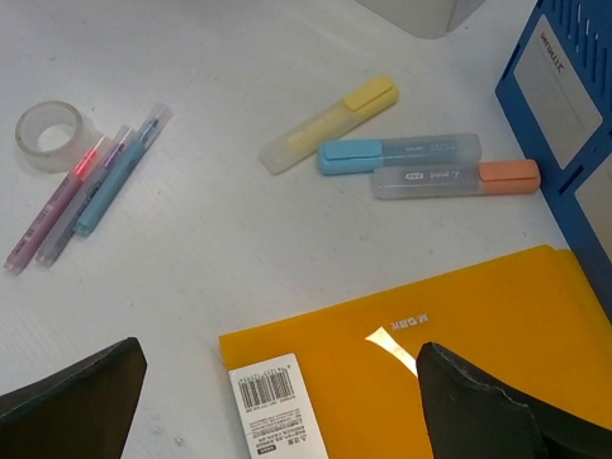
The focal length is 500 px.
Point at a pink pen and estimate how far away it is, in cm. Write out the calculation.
Pixel: (48, 216)
Endpoints: (9, 272), (105, 136)
Size in pixels = sqrt((105 - 9)^2 + (272 - 136)^2) = 166 px
Real size: about 12.1 cm
Depth = focal length * real size / size in pixels = 500 * 12.1 / 166 = 36.4 cm
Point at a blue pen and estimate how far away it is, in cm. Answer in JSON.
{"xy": [161, 114], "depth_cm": 38.4}
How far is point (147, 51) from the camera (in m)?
0.407
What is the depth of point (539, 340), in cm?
31.9
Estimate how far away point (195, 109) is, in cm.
38.6
